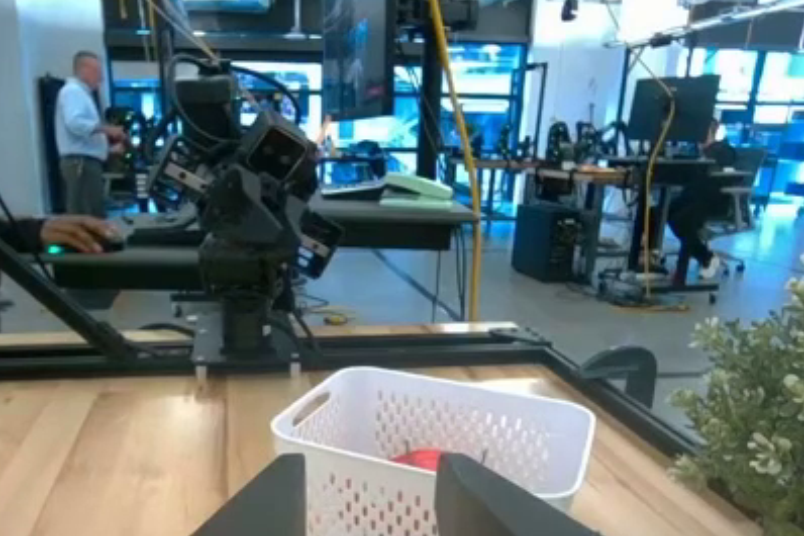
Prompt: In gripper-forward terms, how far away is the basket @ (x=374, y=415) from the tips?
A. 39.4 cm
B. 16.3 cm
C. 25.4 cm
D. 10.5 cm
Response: A

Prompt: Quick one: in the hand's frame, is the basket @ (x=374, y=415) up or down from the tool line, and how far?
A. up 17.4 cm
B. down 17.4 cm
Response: B

